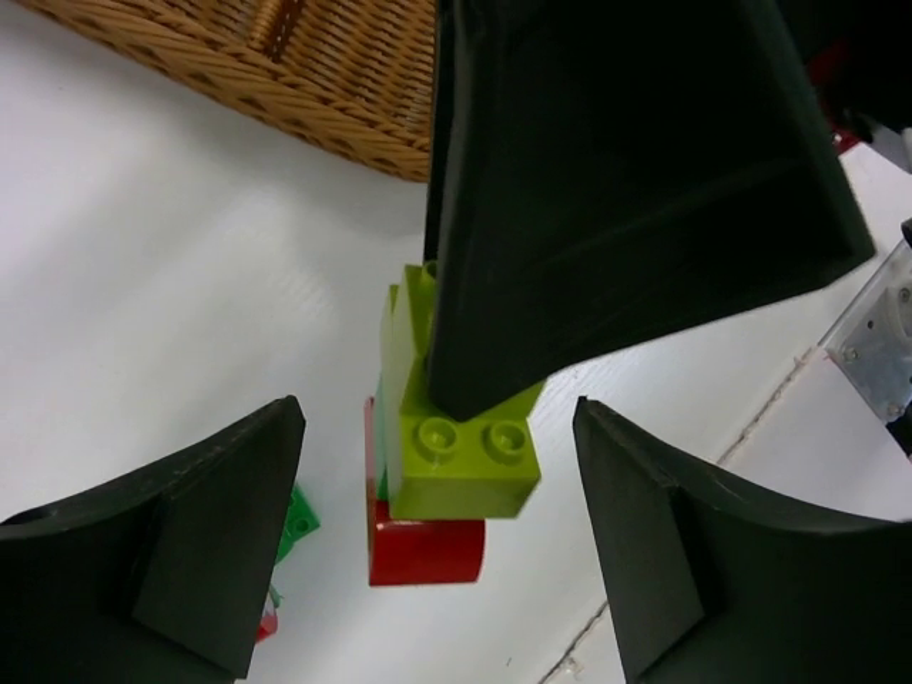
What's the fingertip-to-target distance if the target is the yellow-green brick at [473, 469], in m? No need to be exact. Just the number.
0.03

